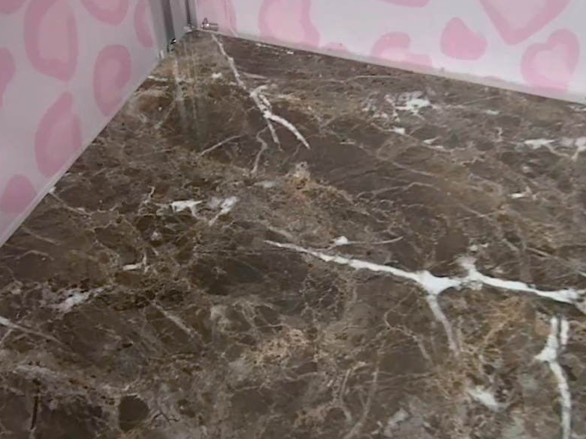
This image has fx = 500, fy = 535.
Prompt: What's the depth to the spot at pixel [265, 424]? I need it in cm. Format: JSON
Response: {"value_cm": 23.6}

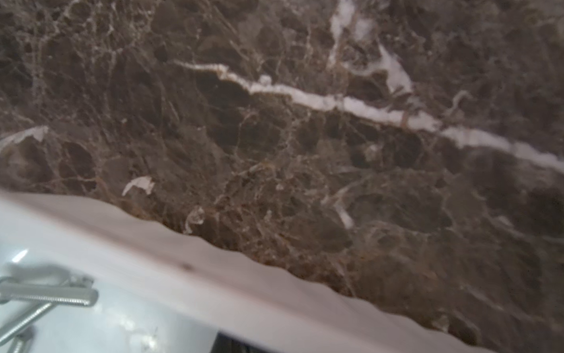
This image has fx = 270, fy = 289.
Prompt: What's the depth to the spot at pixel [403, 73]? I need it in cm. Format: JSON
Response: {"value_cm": 11.5}

